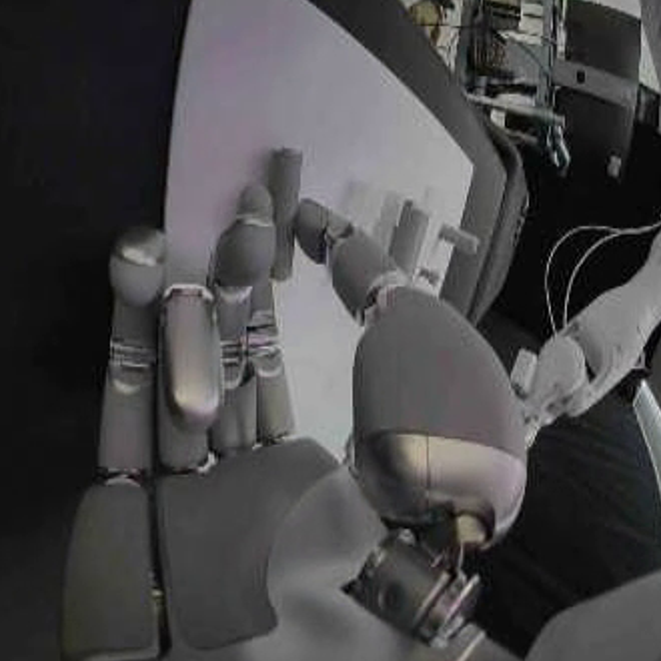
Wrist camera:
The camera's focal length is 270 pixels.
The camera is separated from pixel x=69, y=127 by five centimetres.
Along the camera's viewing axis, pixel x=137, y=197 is eight centimetres out.
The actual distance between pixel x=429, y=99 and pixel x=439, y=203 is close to nine centimetres.
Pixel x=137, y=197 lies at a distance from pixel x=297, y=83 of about eight centimetres.
